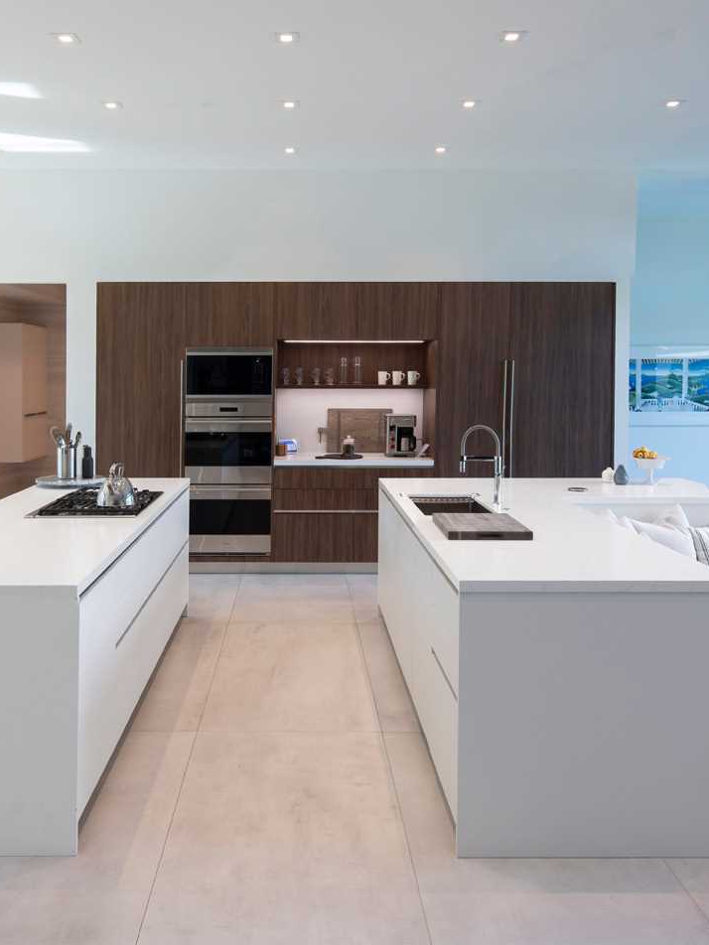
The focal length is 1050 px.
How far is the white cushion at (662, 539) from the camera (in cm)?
441.8
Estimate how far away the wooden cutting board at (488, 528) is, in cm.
391.6
